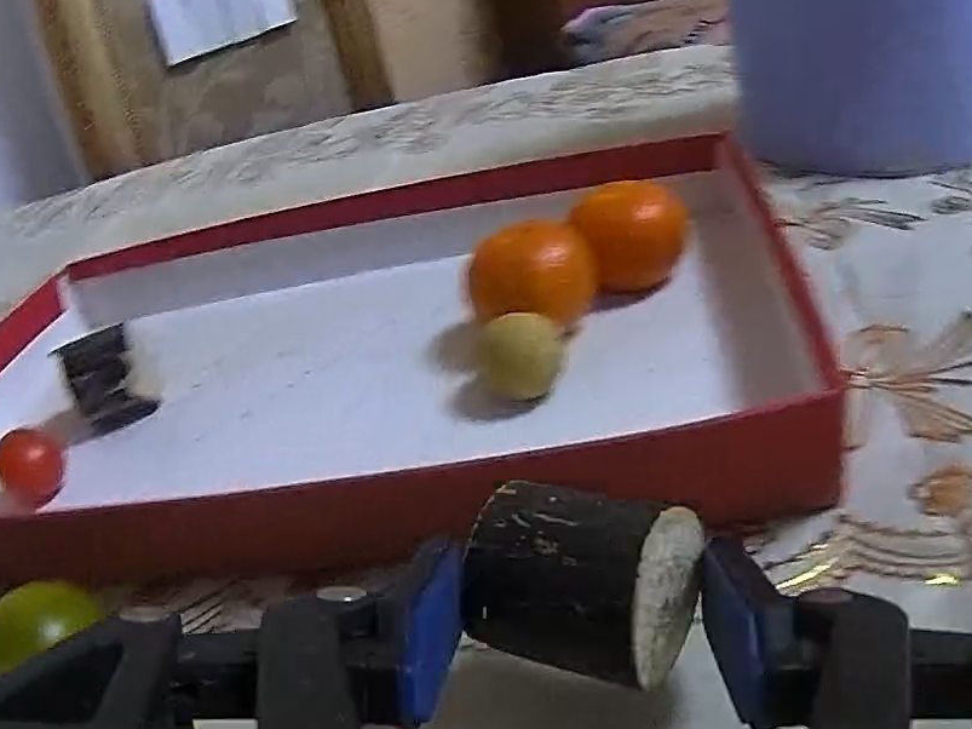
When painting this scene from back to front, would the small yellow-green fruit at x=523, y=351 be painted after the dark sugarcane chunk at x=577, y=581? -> no
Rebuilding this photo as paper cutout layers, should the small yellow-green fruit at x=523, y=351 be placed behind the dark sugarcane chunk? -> yes
